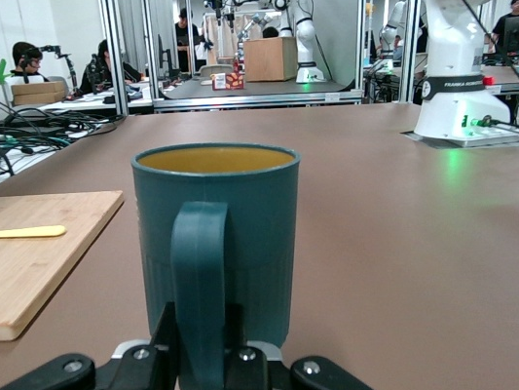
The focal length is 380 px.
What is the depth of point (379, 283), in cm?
36.4
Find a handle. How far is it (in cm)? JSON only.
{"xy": [202, 286], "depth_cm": 12.6}
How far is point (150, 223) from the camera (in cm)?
15.1
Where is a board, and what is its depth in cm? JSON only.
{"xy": [0, 272], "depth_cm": 39.1}
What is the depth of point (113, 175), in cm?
77.1
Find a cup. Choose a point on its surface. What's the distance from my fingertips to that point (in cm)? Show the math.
Where the fingertips would meet: at (203, 325), depth ≈ 16.4 cm
Cup: at (215, 238), depth ≈ 12.4 cm
Forward = object depth - fingertip depth = 12.4 - 16.4 = -4.0 cm
Right of the fingertips ≈ 0.7 cm
Down from the fingertips ≈ -4.4 cm
Total distance = sqrt(forward^2 + right^2 + down^2) = sqrt((-4.0)^2 + 0.7^2 + (-4.4)^2) = 6.0 cm
